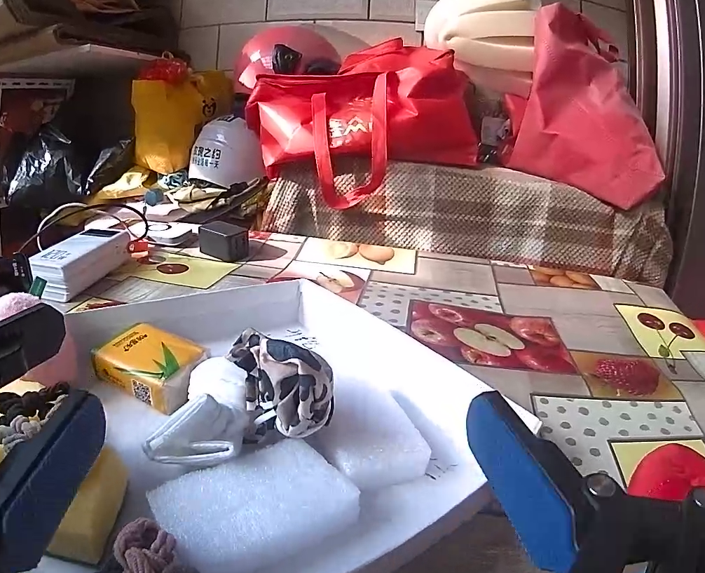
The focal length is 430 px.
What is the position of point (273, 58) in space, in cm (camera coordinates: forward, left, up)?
(77.9, 14.7, 46.1)

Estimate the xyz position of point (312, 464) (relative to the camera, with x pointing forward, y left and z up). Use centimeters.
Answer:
(20.0, 1.7, -8.7)

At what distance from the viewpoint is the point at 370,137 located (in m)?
0.667

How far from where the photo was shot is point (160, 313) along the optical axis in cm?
31.3

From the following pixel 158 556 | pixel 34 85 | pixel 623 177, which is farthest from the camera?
pixel 34 85

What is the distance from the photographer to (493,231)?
0.696 meters

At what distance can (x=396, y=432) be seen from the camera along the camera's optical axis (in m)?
0.235

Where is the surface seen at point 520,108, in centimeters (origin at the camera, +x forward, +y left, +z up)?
(74.5, -33.6, 33.5)

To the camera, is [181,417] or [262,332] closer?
[181,417]

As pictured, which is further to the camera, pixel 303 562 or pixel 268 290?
pixel 268 290

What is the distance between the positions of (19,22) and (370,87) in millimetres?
688

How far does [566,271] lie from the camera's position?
1.869 feet

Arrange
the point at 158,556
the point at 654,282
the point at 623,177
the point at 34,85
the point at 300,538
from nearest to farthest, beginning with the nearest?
the point at 158,556, the point at 300,538, the point at 623,177, the point at 654,282, the point at 34,85

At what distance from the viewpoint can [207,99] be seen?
895 mm

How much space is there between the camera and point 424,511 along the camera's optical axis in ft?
0.662

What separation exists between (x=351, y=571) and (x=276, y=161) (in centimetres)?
70.0

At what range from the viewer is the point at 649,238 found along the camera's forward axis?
595 mm

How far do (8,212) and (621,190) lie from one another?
134.3 cm

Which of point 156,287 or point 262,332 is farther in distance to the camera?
point 156,287

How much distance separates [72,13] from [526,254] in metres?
1.005

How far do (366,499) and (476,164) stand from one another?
66.1cm

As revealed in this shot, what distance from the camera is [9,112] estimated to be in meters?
0.780

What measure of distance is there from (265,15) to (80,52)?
1.670 ft
